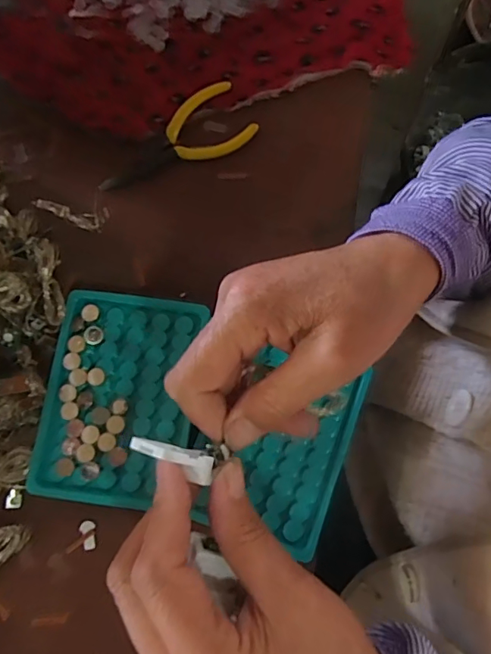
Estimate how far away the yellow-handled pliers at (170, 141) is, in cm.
36.4
